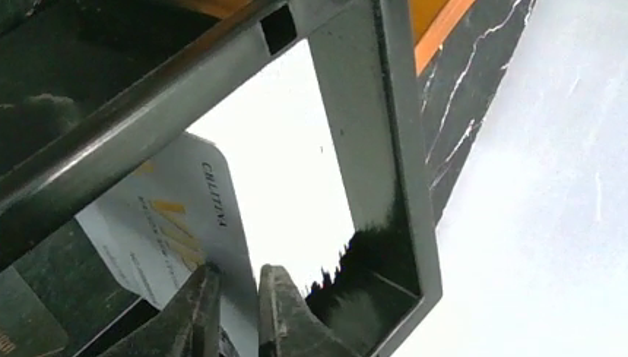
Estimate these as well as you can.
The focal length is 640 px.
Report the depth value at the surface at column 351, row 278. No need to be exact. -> Roughly 0.20 metres.
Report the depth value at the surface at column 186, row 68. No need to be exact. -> Roughly 0.11 metres.
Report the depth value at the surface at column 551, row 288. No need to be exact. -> Roughly 0.35 metres.
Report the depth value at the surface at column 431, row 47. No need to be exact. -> Roughly 0.21 metres.
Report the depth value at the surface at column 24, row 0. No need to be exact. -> Roughly 0.15 metres.
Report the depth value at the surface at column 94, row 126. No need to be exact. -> Roughly 0.10 metres.
